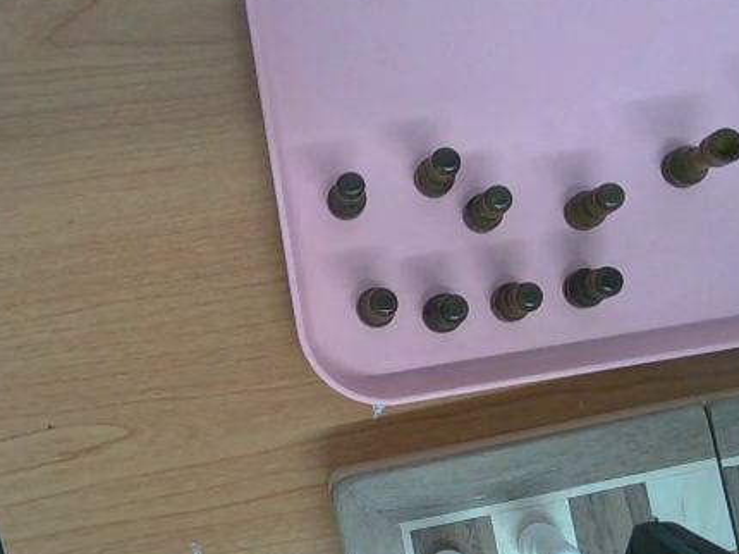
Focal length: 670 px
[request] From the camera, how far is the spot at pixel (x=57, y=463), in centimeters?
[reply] about 24.8 centimeters
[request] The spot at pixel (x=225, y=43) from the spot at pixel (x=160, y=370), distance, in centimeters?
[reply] about 13.8 centimeters
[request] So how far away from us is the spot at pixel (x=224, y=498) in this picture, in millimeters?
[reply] about 254 millimeters
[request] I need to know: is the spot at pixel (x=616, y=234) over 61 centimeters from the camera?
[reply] no
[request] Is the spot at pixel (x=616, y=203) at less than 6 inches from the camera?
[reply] no
